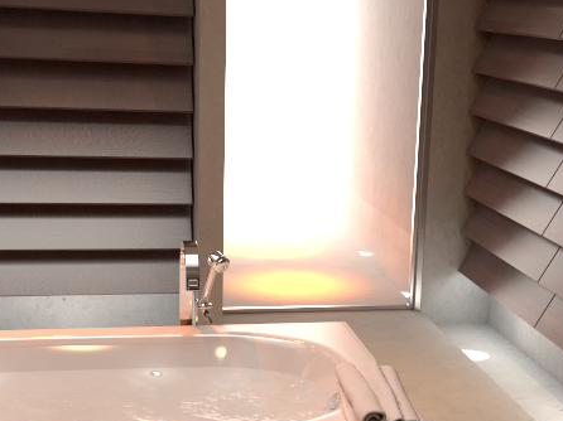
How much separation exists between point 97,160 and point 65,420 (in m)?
2.11

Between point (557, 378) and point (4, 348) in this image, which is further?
point (557, 378)

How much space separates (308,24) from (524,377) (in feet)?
5.93

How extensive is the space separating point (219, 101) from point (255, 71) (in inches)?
23.0

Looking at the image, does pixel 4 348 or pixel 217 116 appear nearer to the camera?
pixel 4 348

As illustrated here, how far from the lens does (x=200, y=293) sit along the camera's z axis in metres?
4.61

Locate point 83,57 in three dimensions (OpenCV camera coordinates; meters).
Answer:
(-0.76, -0.59, 4.54)

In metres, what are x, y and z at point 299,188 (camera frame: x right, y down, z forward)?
(0.09, -0.10, 5.15)

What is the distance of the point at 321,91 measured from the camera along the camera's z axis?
5086 mm

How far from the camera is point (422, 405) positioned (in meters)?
4.05

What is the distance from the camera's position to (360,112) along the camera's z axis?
513cm

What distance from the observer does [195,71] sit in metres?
4.63

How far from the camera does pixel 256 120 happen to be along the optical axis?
506 cm

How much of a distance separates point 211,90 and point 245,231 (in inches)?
34.9

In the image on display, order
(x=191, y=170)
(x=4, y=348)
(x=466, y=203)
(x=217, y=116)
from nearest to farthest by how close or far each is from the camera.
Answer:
1. (x=4, y=348)
2. (x=217, y=116)
3. (x=191, y=170)
4. (x=466, y=203)

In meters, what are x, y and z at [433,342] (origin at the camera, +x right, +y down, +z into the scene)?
(0.66, 0.57, 4.82)

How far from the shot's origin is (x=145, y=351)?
313 centimetres

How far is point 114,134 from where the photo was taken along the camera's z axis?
4658 millimetres

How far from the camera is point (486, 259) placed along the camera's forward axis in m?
5.09

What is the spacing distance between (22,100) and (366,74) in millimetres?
1505

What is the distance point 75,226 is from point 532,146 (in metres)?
1.90

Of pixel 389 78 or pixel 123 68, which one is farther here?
pixel 389 78

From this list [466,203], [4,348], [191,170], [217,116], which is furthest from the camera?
[466,203]
